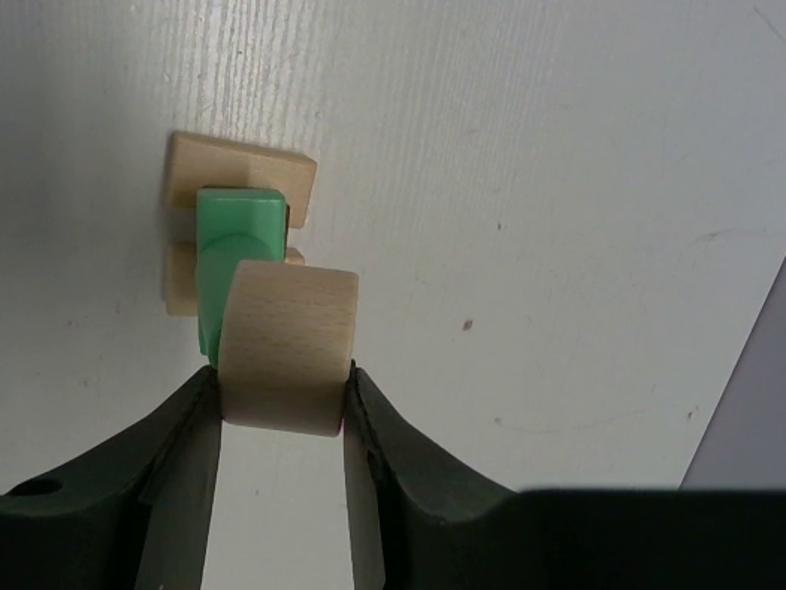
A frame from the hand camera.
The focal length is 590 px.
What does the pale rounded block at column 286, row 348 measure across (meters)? 0.031 m wide.
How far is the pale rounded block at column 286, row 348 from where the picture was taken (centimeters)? Maybe 13.4 cm.
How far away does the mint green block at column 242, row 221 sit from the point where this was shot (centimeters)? Close to 20.3 cm.
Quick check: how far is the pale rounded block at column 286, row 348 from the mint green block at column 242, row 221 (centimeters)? Approximately 8.1 cm.
